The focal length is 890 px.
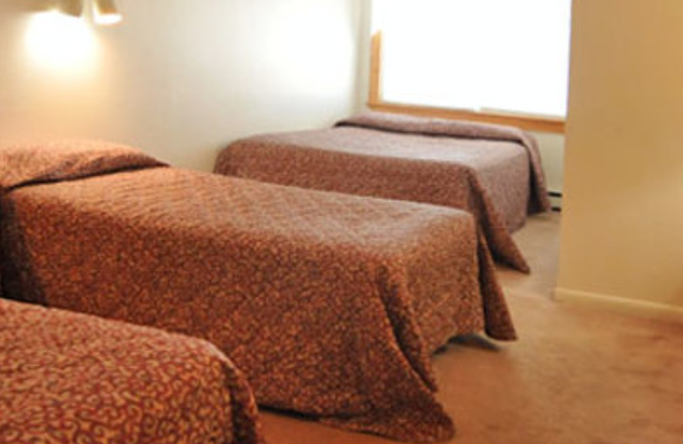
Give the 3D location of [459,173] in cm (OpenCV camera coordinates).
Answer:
(65, -27, 514)

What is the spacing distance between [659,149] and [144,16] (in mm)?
2606

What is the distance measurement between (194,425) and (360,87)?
629cm

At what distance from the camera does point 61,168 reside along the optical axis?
11.6 feet

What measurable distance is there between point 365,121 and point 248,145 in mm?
1487

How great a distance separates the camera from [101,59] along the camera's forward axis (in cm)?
431

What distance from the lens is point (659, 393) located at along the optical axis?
337 centimetres

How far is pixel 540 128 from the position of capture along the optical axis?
23.6 feet

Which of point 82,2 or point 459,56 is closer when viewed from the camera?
point 82,2

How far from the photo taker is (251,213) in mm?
3281

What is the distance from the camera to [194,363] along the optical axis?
5.33 ft

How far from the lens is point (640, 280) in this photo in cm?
440

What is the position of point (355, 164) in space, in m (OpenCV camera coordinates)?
(0.07, -0.34, 5.34)

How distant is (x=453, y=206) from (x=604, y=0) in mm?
1354

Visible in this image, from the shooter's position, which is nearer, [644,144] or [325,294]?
[325,294]

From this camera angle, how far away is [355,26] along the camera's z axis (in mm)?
7521

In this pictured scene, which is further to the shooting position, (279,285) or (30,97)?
(30,97)

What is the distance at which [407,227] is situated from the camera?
10.8 feet

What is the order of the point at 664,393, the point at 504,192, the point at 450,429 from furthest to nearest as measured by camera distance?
the point at 504,192
the point at 664,393
the point at 450,429

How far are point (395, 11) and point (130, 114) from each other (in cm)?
346

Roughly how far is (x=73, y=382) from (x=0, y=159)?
2.34m

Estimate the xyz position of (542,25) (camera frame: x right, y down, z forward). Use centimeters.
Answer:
(152, -151, 709)

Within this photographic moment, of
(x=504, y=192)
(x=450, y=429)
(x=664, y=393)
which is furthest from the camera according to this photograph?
(x=504, y=192)
